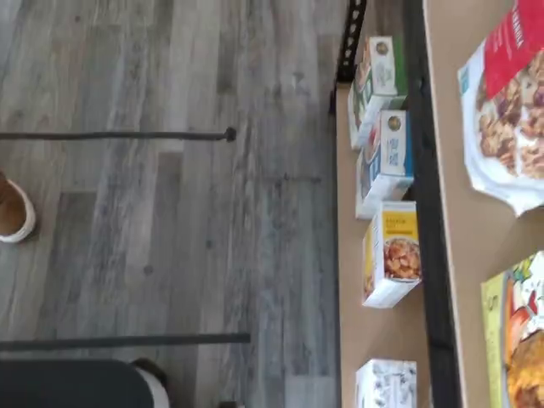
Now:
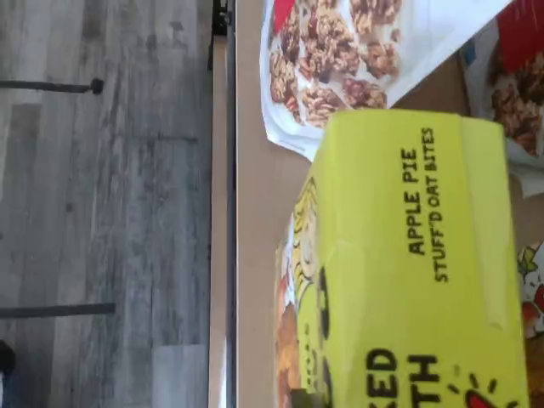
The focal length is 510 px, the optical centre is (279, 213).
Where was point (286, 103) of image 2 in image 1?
[499, 157]
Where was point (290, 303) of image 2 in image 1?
[539, 329]
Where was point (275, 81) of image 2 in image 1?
[488, 139]
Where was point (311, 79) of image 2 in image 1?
[534, 139]
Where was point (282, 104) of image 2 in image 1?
[494, 158]
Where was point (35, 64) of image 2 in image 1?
[178, 116]
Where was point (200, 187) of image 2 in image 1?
[324, 224]
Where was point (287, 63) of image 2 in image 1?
[505, 125]
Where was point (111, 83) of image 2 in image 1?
[243, 131]
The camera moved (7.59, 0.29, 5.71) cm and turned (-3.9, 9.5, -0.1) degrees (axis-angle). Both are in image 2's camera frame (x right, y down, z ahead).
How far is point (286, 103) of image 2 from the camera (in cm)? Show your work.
Match in image 1: (499, 157)
Lens distortion: small
Without the rotation = (499, 157) rotated by (3.9, -9.5, 0.1) degrees = (406, 126)
Parallax in x = 406 − 286 = 120 px
Pixels from centre = 406 − 279 = 127 px
Depth = (focal length × move right − pixels from centre × move ahead) ÷ parallax = (510 × 7.59 − 127 × 5.71) ÷ 120 = (3870.9 − 725.17) ÷ 120 = 3145.73 ÷ 120 = 26.2 cm
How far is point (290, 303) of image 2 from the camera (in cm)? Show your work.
Match in image 1: (539, 329)
Lens distortion: small
Without the rotation = (539, 329) rotated by (3.9, -9.5, 0.1) degrees = (437, 287)
Parallax in x = 437 − 290 = 147 px
Pixels from centre = 437 − 279 = 158 px
Depth = (focal length × move right − pixels from centre × move ahead) ÷ parallax = (510 × 7.59 − 158 × 5.71) ÷ 147 = (3870.9 − 902.18) ÷ 147 = 2968.72 ÷ 147 = 20.2 cm
